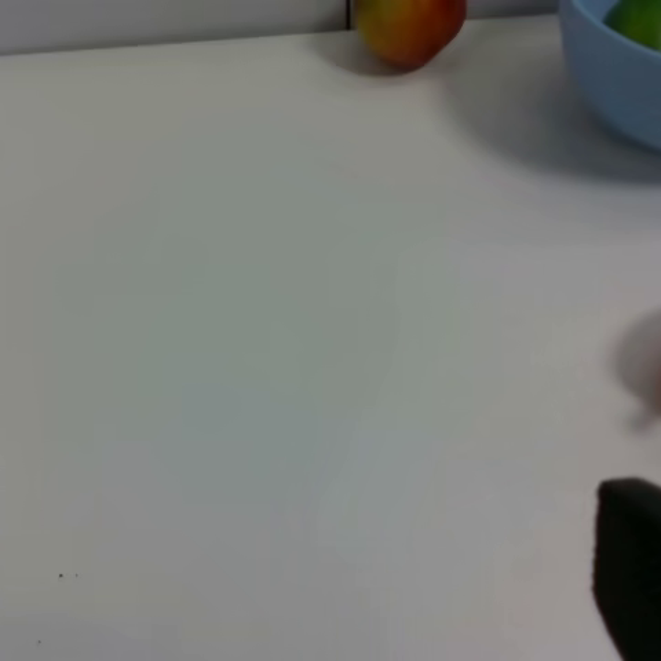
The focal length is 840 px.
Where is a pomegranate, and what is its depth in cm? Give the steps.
Location: (411, 26)
Edge pixels: (361, 35), (455, 35)
Apparent size = 455 − 361 = 94 px
Actual size ≈ 6.3 cm
Depth = focal length × actual size / apparent size = 840 × 6.3 / 94 = 56.3 cm
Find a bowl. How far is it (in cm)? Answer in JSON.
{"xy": [643, 76], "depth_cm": 45.5}
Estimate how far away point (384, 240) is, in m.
0.479
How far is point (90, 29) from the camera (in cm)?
62.6
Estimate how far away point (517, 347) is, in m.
0.423
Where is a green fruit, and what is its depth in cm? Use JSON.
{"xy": [660, 24], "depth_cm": 49.0}
